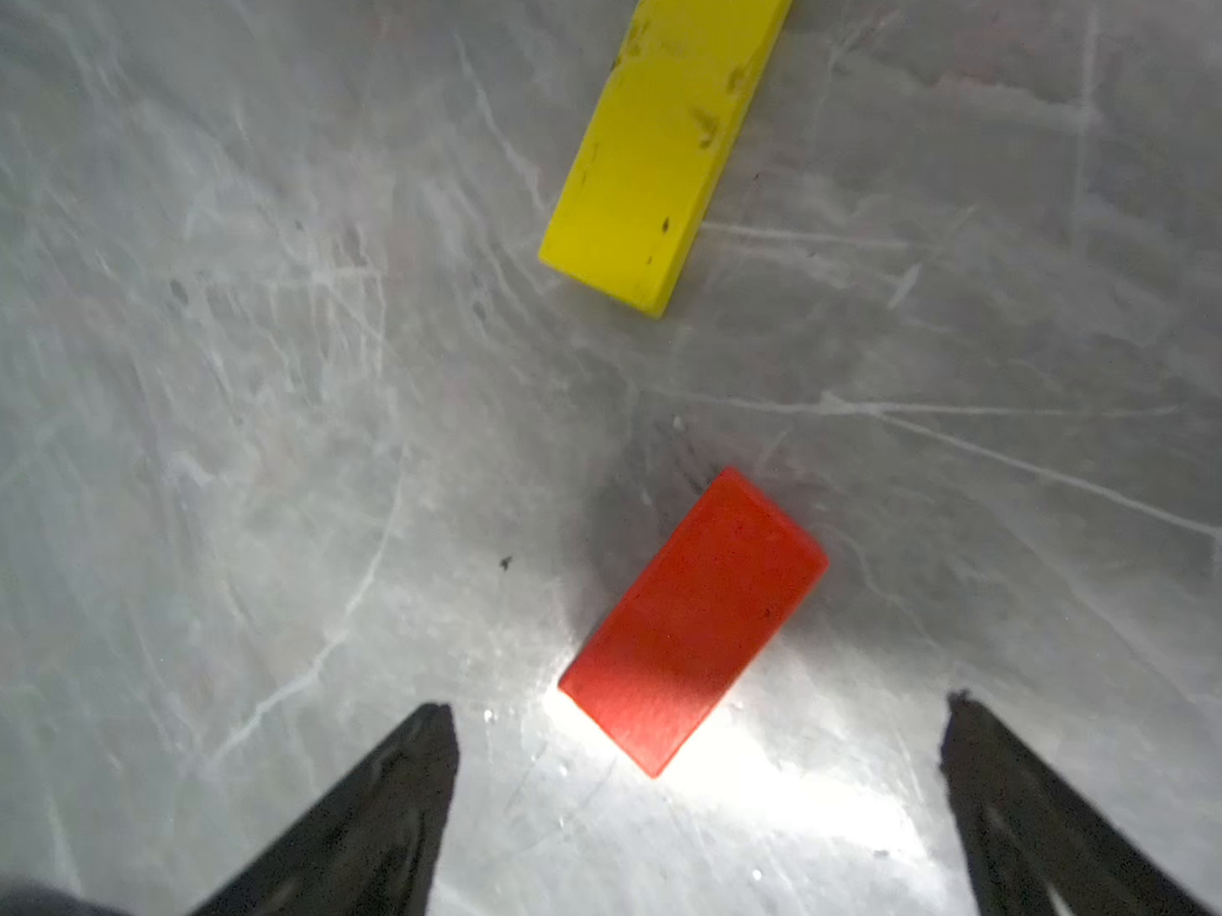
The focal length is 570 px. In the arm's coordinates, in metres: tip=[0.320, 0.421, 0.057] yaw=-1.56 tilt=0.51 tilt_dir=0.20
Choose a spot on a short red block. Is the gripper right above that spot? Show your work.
Short red block: at (693, 621)
Where the gripper would land: (690, 676)
Error right in the picture ≈ 0.001 m
Error up in the picture ≈ 0.011 m
Picture right, in the arm's axes = (cos(yaw), sin(yaw)) = (cos(-1.56), sin(-1.56)) = (0.011, -1.000)
Picture up, in the arm's axes = (-sin(yaw), cos(yaw)) = (1.000, 0.011)
Move = error right * picture right + error up * picture up = 0.001 * (0.011, -1.000) + 0.011 * (1.000, 0.011) = (0.011, -0.001) m
Target = tip + move = (0.320, 0.421) + (0.011, -0.001) = (0.331, 0.420) m
Length of the move = sqrt(0.011^2 + (-0.001)^2) = 0.011 m
Lined up (within 0.02 m)? 0.011 < 0.02, so yes
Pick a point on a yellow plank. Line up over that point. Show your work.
Yellow plank: at (676, 107)
Where the gripper would land: (690, 676)
Error right in the picture ≈ -0.003 m
Error up in the picture ≈ 0.114 m
Picture right, in the arm's axes = (cos(yaw), sin(yaw)) = (cos(-1.56), sin(-1.56)) = (0.011, -1.000)
Picture up, in the arm's axes = (-sin(yaw), cos(yaw)) = (1.000, 0.011)
Move = error right * picture right + error up * picture up = -0.003 * (0.011, -1.000) + 0.114 * (1.000, 0.011) = (0.114, 0.004) m
Target = tip + move = (0.320, 0.421) + (0.114, 0.004) = (0.434, 0.425) m
Length of the move = sqrt(0.114^2 + 0.004^2) = 0.114 m
Already lined up (within 0.02 m)? 0.114 >= 0.02, so no
